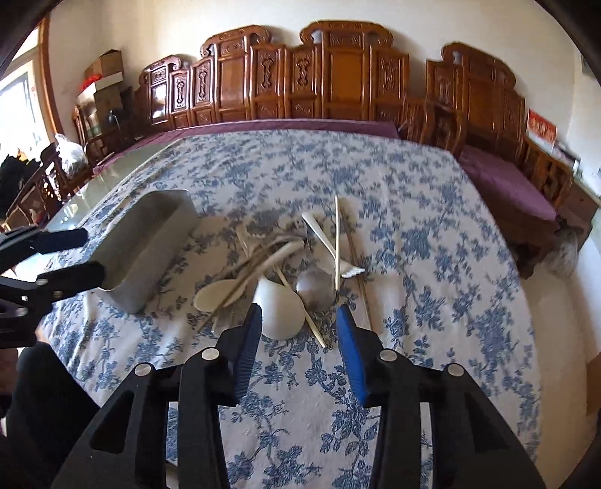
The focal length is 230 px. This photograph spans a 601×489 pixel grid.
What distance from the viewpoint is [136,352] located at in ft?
0.685

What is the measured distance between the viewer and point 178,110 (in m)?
1.318

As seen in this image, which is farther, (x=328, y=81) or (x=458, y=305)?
(x=328, y=81)

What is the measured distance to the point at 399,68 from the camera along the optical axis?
0.871 meters

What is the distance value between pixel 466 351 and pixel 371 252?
0.180m

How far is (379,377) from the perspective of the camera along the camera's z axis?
0.068 meters

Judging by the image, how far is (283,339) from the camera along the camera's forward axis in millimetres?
223

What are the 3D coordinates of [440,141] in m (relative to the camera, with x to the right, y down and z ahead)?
(0.545, -0.433, 0.697)

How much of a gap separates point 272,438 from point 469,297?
279mm

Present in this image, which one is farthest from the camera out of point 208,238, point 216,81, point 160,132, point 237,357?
point 160,132

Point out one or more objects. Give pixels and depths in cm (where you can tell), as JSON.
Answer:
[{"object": "grey metal tray", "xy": [147, 245]}, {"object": "table", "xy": [470, 301], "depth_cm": 23.3}, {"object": "metal spoon", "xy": [316, 288], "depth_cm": 26.2}]

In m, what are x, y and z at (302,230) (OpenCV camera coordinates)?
(0.006, -0.035, 0.337)

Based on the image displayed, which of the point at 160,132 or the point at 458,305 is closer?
the point at 458,305

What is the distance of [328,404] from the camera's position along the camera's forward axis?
0.177 metres

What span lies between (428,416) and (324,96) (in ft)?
4.598

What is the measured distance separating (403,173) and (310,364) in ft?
1.436

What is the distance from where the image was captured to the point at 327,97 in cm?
108.7

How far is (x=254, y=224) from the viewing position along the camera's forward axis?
0.351 m
